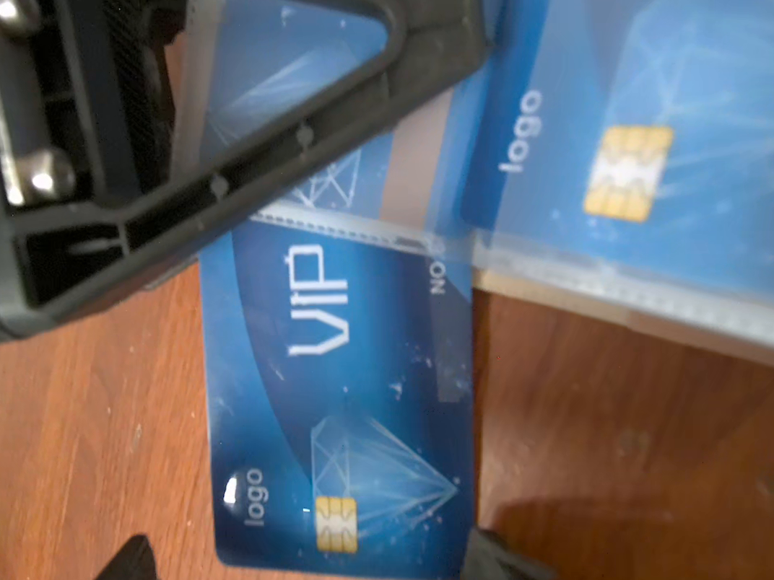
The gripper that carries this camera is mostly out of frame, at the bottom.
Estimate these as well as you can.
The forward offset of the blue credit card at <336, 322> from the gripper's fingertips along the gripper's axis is 1 inch.
